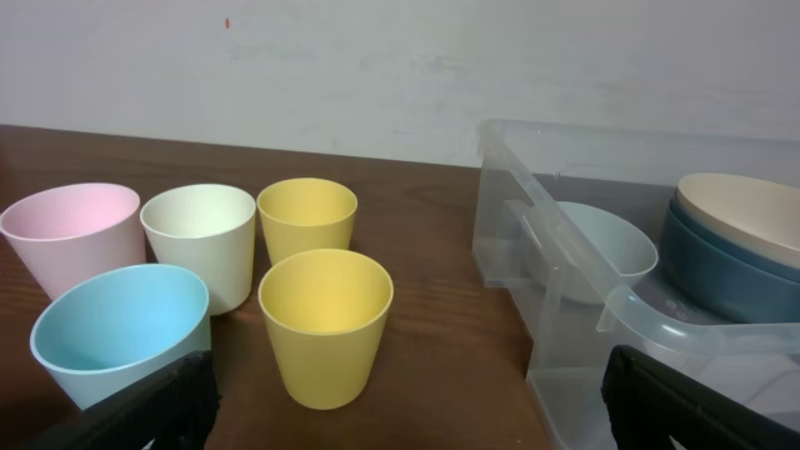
Q: Which half, top or bottom, does the container at column 613, row 169 occupy after the frame is given a three-quarter turn clockwise?
A: top
Q: If this photo were printed and then turned round through a full circle, which side would the container at column 613, row 169 be on, right or left?
A: right
